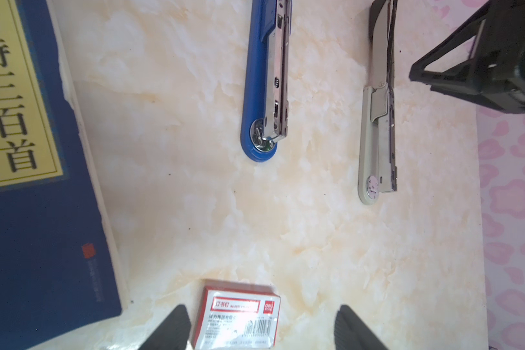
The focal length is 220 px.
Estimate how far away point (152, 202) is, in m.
0.155
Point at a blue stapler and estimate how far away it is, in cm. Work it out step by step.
Location: (265, 104)
Edge pixels: (245, 79), (287, 81)
Size in pixels = √((287 − 245)² + (81 − 79)²) = 42 px
Real size ≈ 3.8 cm
Depth = focal length × real size / size in pixels = 220 × 3.8 / 42 = 19.9 cm
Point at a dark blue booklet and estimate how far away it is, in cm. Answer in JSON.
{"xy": [37, 252], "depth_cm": 11.2}
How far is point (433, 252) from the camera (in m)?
0.388
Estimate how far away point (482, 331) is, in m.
0.489
